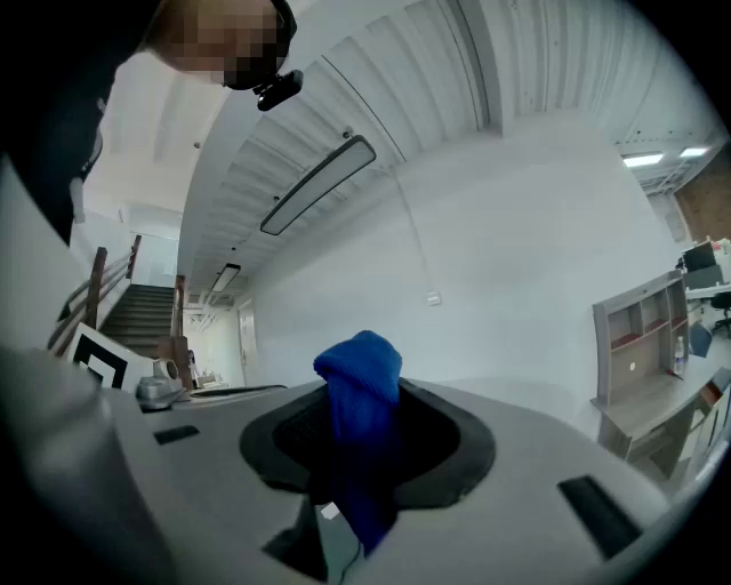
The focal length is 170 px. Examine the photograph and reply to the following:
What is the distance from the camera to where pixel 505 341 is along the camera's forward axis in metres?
0.86

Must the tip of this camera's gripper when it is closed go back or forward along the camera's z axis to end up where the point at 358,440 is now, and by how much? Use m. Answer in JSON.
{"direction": "back", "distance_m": 0.029}

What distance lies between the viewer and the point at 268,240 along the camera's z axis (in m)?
2.27

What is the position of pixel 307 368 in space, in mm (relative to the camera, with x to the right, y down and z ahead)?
(-701, 881, 1867)

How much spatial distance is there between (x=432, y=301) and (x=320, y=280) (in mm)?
1206

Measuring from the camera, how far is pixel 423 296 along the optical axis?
1196 millimetres

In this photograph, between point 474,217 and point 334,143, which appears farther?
point 334,143

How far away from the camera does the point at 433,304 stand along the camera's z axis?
1.15m

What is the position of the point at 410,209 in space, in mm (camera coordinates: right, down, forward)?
(353, -689, 1309)

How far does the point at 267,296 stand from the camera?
260.1 cm

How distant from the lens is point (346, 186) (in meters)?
1.63

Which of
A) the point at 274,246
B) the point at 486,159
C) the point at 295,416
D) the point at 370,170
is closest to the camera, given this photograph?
the point at 295,416

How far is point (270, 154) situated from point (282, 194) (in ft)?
1.61

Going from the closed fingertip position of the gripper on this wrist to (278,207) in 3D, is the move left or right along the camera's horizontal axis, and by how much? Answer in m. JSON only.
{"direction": "left", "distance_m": 0.728}

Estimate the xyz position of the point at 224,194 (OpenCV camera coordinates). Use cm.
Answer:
(-145.1, -100.2, 130.3)

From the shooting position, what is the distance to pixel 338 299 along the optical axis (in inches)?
65.43

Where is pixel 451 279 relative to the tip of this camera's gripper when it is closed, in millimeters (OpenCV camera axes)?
(574, -148, 984)

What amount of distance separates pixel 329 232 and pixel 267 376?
248.7 centimetres

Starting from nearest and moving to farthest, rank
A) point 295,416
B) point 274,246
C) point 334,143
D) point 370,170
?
1. point 295,416
2. point 334,143
3. point 370,170
4. point 274,246

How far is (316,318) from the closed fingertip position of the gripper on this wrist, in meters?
1.82

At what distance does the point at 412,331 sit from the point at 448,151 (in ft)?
5.06

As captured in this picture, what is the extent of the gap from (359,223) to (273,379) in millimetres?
2595

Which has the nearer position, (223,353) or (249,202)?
(249,202)

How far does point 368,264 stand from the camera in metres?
1.50

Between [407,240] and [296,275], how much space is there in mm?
1504

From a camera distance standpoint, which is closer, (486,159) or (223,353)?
(486,159)

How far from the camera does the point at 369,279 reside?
4.847 ft
